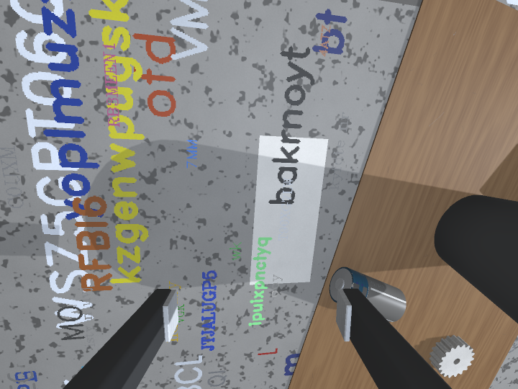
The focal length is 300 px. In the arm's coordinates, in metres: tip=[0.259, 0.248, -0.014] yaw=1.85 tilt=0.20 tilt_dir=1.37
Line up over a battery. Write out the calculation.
Battery: pixel (373, 290)
Where the gripper would land: (241, 248)
Offset right in the picture ≈ 0.089 m
Offset up in the picture ≈ -0.028 m
Picture right, in the arm's axes = (cos(yaw), sin(yaw)) = (cos(1.85), sin(1.85)) = (-0.276, 0.961)
Picture up, in the arm's axes = (-sin(yaw), cos(yaw)) = (-0.961, -0.276)
Move = offset right × picture right + offset up × picture up = 0.089 × (-0.276, 0.961) + (-0.028) × (-0.961, -0.276) = (0.002, 0.093) m
Target = tip + move = (0.259, 0.248) + (0.002, 0.093) = (0.261, 0.341) m
Distance to move = √(0.002² + 0.093²) = 0.093 m
Already lined up (within 0.02 m)? 0.093 ≥ 0.02, so no
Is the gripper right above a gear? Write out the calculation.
Gear: pixel (451, 356)
Where the gripper would land: (241, 248)
Offset right in the picture ≈ 0.181 m
Offset up in the picture ≈ -0.113 m
Picture right, in the arm's axes = (cos(yaw), sin(yaw)) = (cos(1.85), sin(1.85)) = (-0.276, 0.961)
Picture up, in the arm's axes = (-sin(yaw), cos(yaw)) = (-0.961, -0.276)
Move = offset right × picture right + offset up × picture up = 0.181 × (-0.276, 0.961) + (-0.113) × (-0.961, -0.276) = (0.059, 0.205) m
Target = tip + move = (0.259, 0.248) + (0.059, 0.205) = (0.318, 0.453) m
Distance to move = √(0.059² + 0.205²) = 0.213 m
Lined up (within 0.02 m)? 0.213 ≥ 0.02, so no
